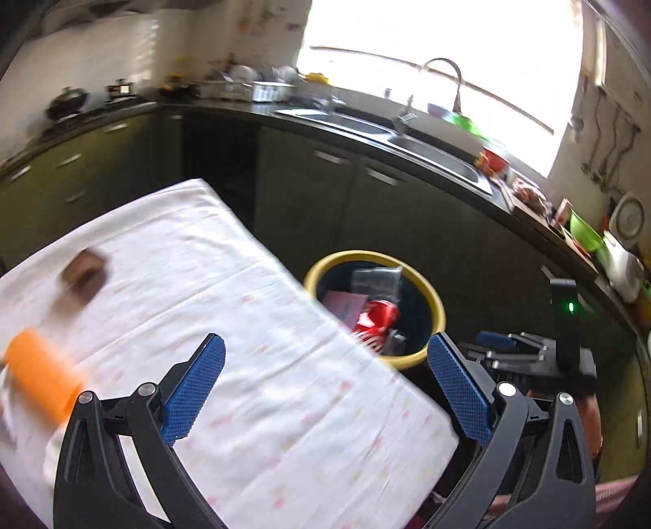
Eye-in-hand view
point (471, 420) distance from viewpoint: 6 centimeters
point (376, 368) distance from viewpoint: 24 centimeters
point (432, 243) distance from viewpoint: 69 centimeters
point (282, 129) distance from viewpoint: 75 centimeters
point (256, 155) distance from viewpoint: 87 centimeters
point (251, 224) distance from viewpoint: 109 centimeters
